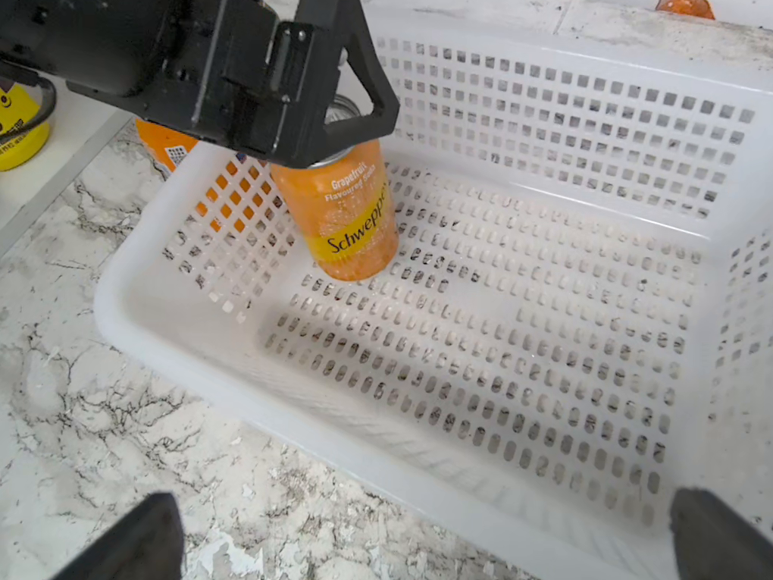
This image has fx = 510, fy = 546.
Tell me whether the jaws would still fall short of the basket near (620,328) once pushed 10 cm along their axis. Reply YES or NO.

YES

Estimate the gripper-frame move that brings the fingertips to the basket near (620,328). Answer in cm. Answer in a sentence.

It's 13.0 cm to the right, 10.8 cm down and 20.7 cm forward.

